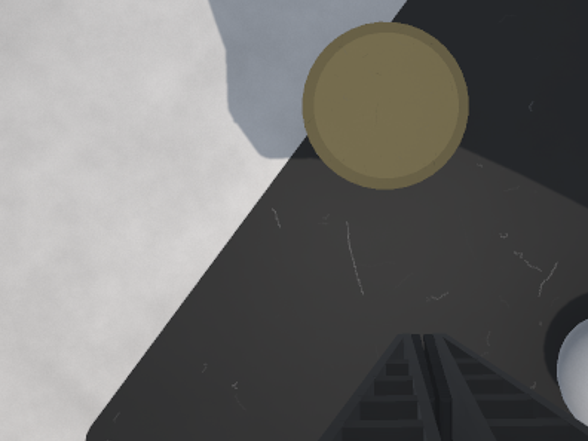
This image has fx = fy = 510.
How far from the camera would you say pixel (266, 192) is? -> approx. 30 centimetres
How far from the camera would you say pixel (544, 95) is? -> approx. 27 centimetres
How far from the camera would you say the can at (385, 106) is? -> approx. 15 centimetres
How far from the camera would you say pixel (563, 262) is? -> approx. 29 centimetres
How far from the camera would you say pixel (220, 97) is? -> approx. 29 centimetres
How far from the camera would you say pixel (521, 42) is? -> approx. 27 centimetres
